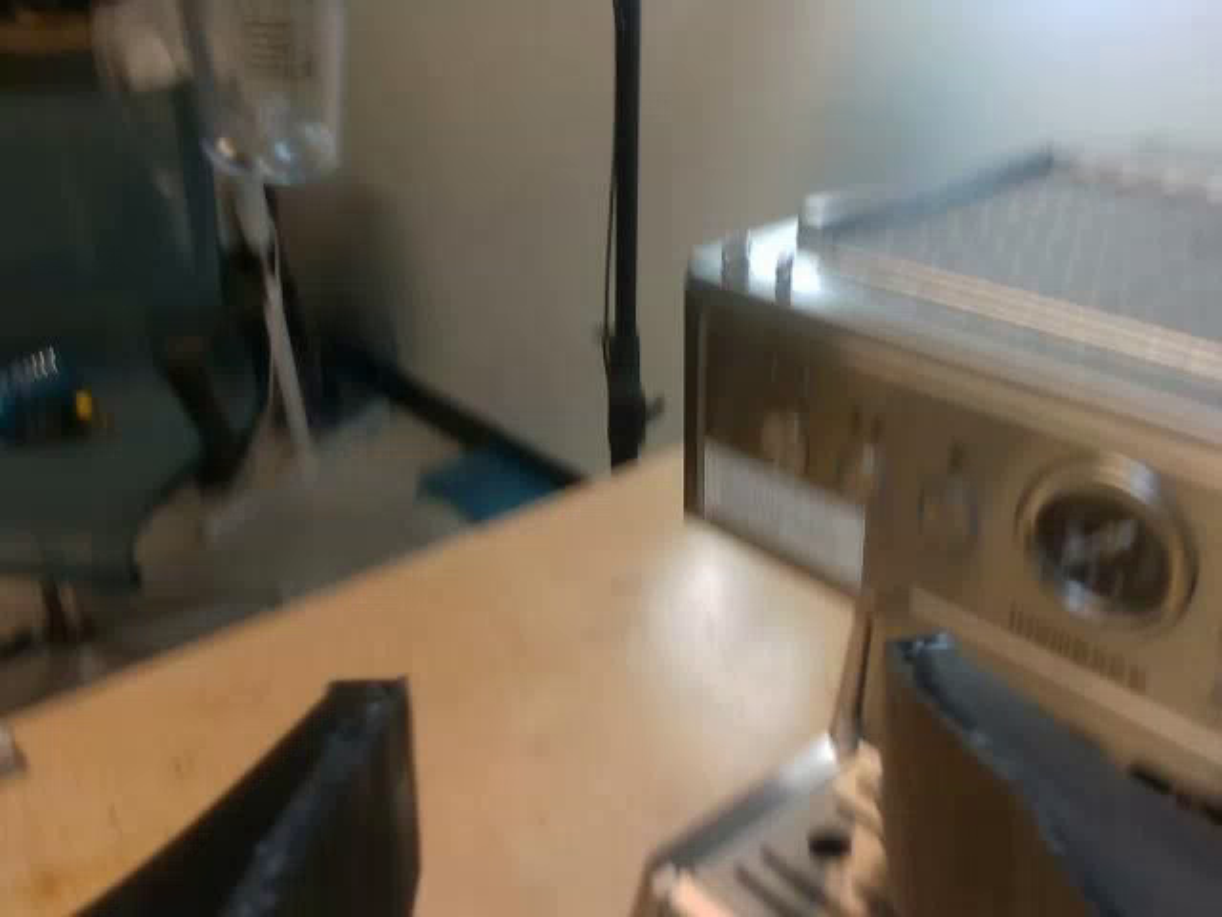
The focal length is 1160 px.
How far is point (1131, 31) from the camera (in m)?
1.116
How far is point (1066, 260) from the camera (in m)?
0.371
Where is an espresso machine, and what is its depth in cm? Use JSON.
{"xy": [957, 383], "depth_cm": 30.4}
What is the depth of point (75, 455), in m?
1.439
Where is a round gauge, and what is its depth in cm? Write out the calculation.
Pixel: (1100, 530)
Opposite edges: (1068, 467), (1146, 624)
Apparent size = sqrt((1146 - 1068)**2 + (624 - 467)**2) = 175 px
Real size ~ 4.3 cm
Distance = focal length * real size / apparent size = 1160 * 4.3 / 175 = 28.5 cm
